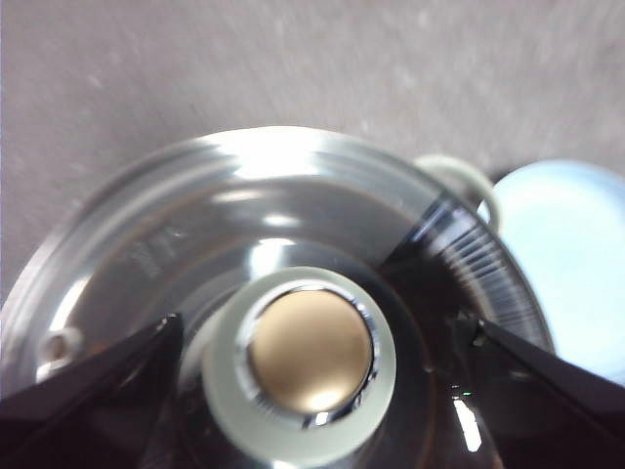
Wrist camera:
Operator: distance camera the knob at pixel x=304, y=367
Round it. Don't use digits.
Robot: Thirteen centimetres
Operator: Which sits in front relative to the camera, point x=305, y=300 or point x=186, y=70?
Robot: Point x=305, y=300
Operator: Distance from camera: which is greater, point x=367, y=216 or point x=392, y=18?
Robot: Point x=392, y=18
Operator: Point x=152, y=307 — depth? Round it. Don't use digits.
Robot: Twenty-two centimetres
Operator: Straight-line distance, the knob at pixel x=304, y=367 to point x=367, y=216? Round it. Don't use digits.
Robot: Eleven centimetres
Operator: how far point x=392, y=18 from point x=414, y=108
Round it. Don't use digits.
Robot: Twelve centimetres
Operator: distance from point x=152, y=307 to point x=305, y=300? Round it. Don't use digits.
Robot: Eleven centimetres
